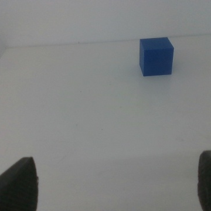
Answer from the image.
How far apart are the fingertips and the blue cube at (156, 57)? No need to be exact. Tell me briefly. The blue cube at (156, 57) lies roughly 35 centimetres from the fingertips.
